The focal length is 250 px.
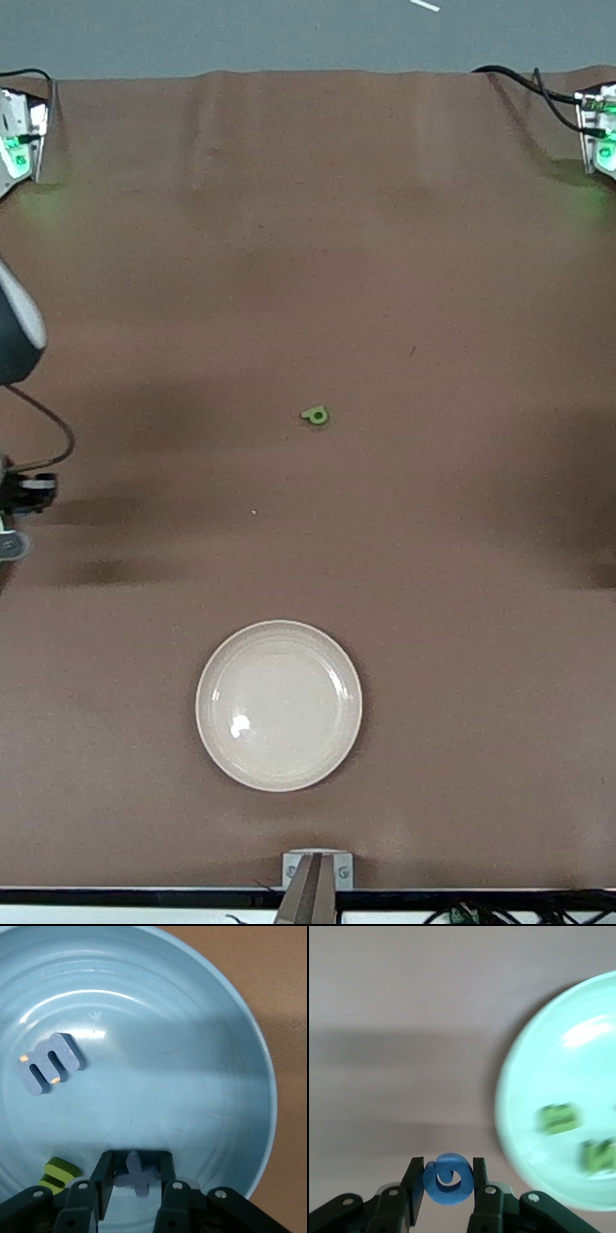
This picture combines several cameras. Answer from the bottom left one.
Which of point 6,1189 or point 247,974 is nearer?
point 247,974

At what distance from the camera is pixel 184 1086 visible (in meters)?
0.146

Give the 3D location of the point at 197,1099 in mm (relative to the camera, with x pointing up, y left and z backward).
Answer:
(-12, -26, -147)

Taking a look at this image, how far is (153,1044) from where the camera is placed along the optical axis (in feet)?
0.467

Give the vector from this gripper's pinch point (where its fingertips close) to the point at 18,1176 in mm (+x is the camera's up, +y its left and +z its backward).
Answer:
(-2, 80, -1)

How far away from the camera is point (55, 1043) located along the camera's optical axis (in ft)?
0.452

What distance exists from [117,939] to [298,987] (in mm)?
100

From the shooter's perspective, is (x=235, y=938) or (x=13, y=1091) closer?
(x=235, y=938)

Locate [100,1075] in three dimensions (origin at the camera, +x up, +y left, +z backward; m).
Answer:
(0.002, 0.032, -0.148)

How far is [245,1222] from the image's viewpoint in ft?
0.299

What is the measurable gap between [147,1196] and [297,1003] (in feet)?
0.465

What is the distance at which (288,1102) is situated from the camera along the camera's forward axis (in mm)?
150

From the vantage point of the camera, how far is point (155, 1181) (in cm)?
14.6

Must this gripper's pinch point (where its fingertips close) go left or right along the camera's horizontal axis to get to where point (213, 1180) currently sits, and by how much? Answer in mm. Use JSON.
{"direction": "right", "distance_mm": 48}

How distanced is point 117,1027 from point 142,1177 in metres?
0.089

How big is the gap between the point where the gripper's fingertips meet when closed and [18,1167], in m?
0.079

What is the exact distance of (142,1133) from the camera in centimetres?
15.4

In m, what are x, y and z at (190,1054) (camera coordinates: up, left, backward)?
(0.014, -0.021, -0.141)

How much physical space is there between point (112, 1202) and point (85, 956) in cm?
15.1

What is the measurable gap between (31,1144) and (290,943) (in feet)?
0.634

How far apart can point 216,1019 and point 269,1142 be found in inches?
2.74

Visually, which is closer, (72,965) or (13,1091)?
(72,965)

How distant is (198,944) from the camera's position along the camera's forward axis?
0.441 ft

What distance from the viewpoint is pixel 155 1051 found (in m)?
0.143
